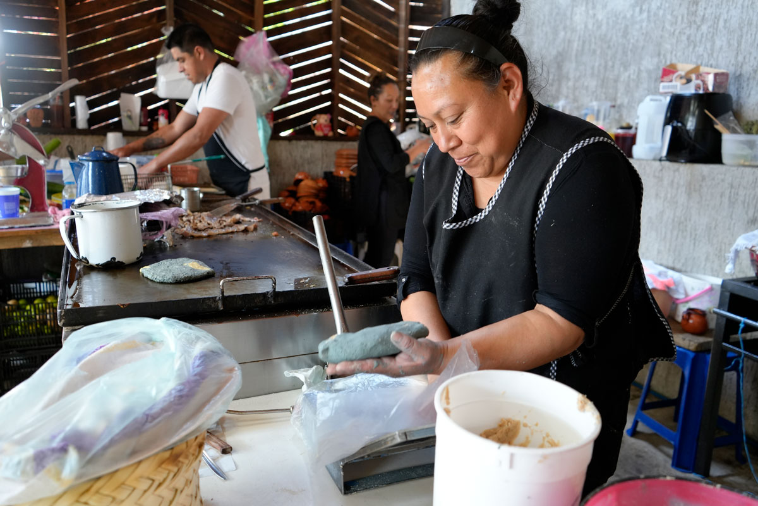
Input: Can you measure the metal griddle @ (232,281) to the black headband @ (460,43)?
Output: 0.78 metres
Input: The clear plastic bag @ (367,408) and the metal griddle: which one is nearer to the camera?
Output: the clear plastic bag
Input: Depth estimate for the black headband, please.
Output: 1.37 metres
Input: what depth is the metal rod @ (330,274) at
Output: 1.48 metres
